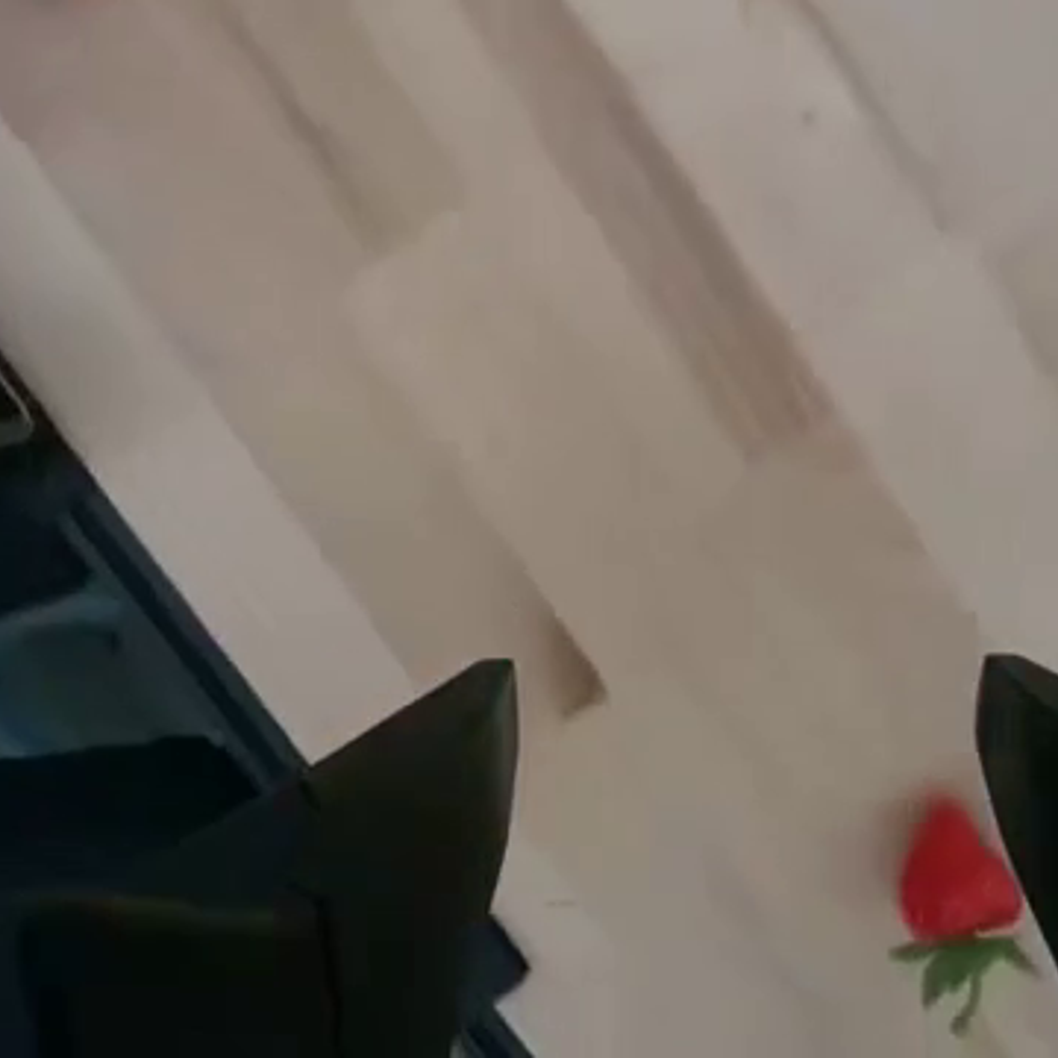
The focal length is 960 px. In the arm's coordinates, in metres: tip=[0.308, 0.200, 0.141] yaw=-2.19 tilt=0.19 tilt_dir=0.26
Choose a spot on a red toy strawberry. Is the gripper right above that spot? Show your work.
Red toy strawberry: pixel (959, 897)
Spot straight below the gripper: (774, 474)
Error right in the picture: about 0.053 m
Error up in the picture: about -0.109 m
Picture right, in the arm's axes = (cos(yaw), sin(yaw)) = (cos(-2.19), sin(-2.19)) = (-0.580, -0.814)
Picture up, in the arm's axes = (-sin(yaw), cos(yaw)) = (0.814, -0.580)
Move = error right * picture right + error up * picture up = 0.053 * (-0.580, -0.814) + (-0.109) * (0.814, -0.580) = (-0.119, 0.020) m
New position = tip + move = (0.308, 0.200) + (-0.119, 0.020) = (0.189, 0.220) m
Distance to move = sqrt((-0.119)^2 + 0.020^2) = 0.121 m
Lined up (within 0.02 m)? 0.121 >= 0.02, so no
